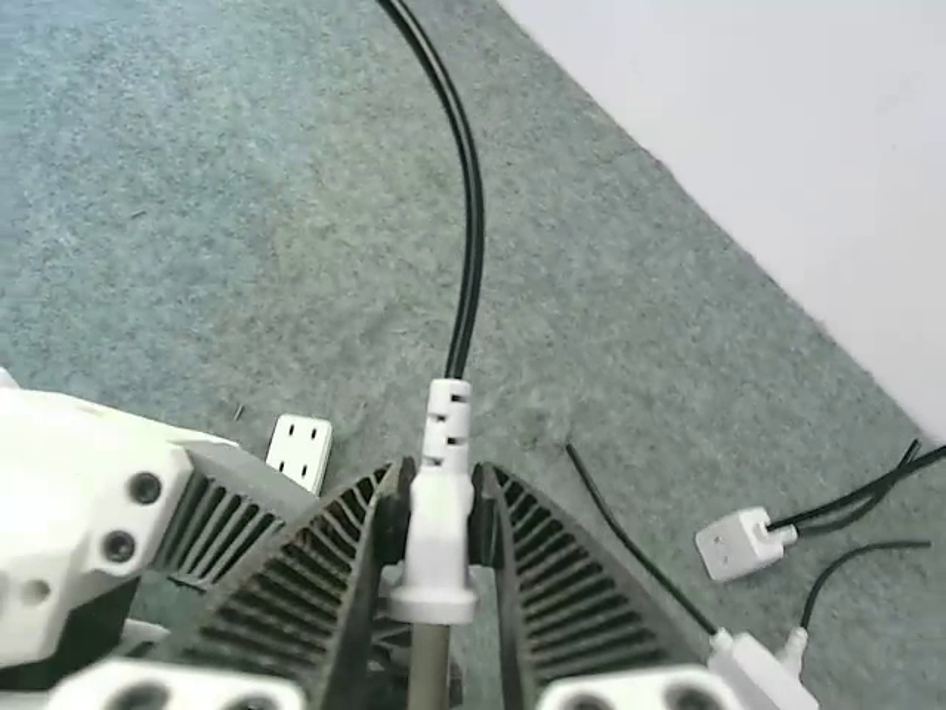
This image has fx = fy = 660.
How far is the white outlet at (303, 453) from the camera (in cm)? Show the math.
Real span ≈ 3.1 cm
Edges: (269, 446), (326, 459)
Apparent span = √((326 − 269)² + (459 − 446)²) = 58 px
Depth = focal length × real span ÷ apparent span = 660 × 3.1 ÷ 58 = 35.3 cm
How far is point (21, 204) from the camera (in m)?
0.418
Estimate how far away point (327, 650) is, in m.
0.078
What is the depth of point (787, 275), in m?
0.529
